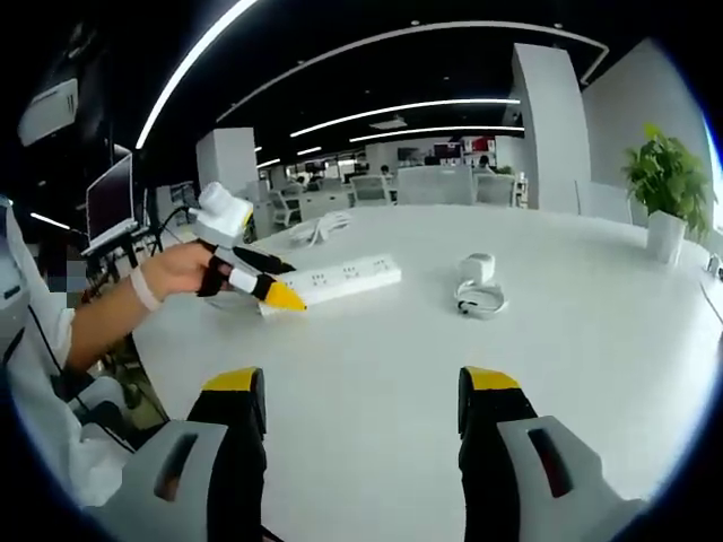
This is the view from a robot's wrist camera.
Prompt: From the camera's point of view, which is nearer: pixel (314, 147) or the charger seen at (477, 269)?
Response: Should be the charger seen at (477, 269).

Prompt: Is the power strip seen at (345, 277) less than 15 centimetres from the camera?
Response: No

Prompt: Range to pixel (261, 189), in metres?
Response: 3.703 metres from the camera.

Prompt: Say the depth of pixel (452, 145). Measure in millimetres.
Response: Around 4255 millimetres.

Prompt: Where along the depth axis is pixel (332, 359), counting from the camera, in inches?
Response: The depth is 8.3 inches.

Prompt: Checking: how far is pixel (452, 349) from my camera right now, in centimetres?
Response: Somewhere near 20.2 centimetres.

